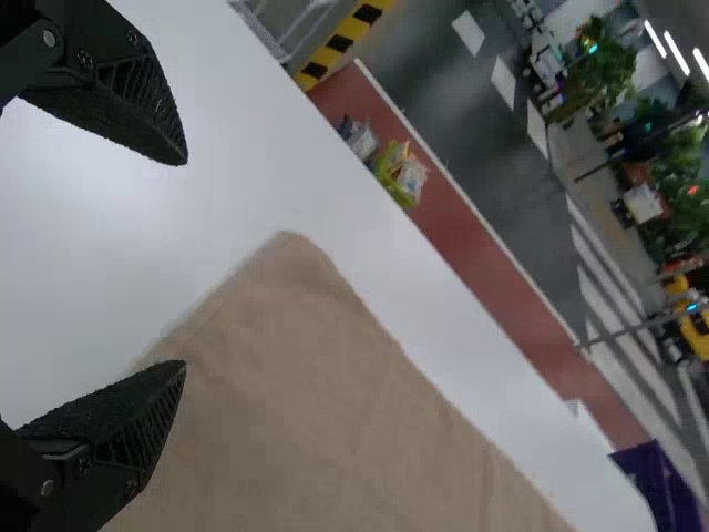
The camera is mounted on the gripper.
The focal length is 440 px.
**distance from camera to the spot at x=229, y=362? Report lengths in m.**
0.350 meters.

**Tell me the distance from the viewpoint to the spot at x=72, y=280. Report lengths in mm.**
292 millimeters.

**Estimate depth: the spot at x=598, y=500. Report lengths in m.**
0.709 meters.

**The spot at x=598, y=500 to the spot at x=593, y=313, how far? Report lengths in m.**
4.173 meters.

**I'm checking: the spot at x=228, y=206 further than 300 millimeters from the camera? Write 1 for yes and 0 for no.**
1

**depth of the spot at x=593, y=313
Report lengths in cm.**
436.3 centimeters.

